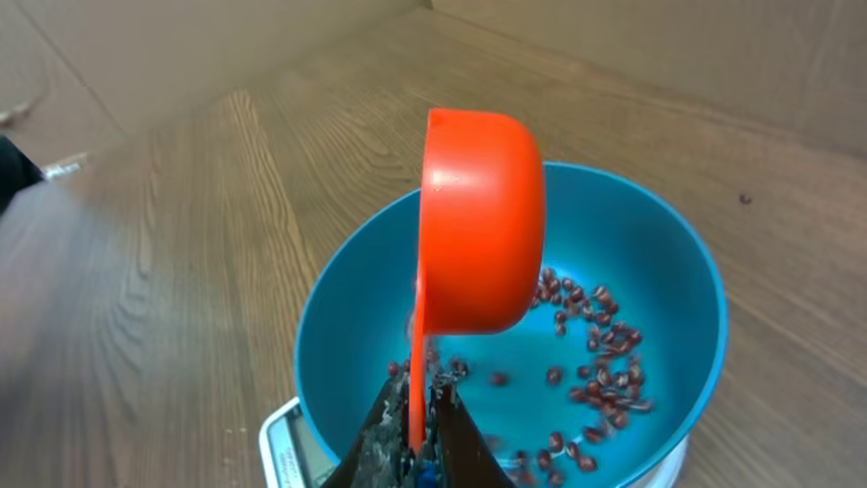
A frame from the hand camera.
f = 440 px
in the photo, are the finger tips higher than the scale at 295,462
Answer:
Yes.
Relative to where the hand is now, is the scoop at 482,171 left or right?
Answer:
Right.
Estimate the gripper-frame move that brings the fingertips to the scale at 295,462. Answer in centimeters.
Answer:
7.4 centimeters to the left, 13.9 centimeters down, 9.6 centimeters forward.
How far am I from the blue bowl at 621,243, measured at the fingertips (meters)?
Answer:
About 0.150 meters.
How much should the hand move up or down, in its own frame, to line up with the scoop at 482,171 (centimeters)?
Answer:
4.5 centimeters up.
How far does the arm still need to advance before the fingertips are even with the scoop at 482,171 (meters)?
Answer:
About 0.024 meters.
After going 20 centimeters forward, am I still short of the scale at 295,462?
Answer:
No.
